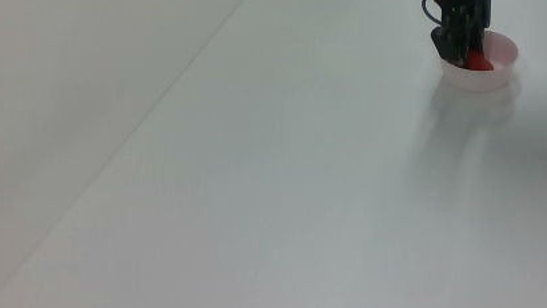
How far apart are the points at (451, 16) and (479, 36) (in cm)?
9.3
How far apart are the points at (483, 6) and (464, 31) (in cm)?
7.4
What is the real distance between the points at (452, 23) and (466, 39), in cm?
3.9
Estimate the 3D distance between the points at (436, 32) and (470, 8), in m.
0.07
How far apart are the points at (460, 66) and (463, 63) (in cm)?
0.7
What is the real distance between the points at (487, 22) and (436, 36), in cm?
12.1
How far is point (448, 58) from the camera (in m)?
1.18
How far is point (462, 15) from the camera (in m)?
1.16
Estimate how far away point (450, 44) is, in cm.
115.0
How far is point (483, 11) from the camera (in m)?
1.22
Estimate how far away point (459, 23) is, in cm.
116.2
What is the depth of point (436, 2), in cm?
115.5
